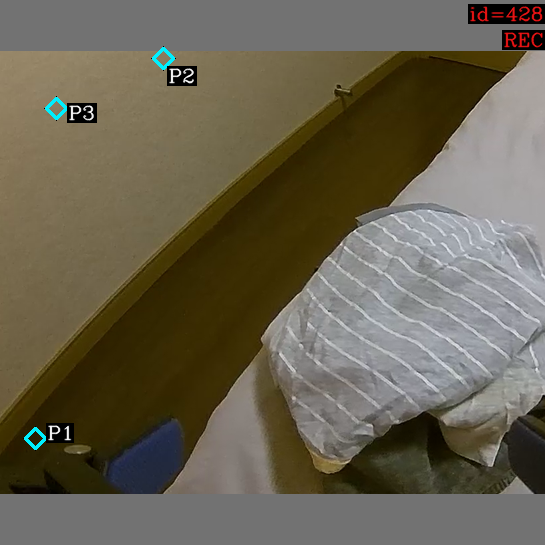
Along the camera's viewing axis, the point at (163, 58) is 105.4 centimetres out.
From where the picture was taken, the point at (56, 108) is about 90.9 centimetres away.
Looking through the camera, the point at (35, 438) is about 111.0 centimetres away.
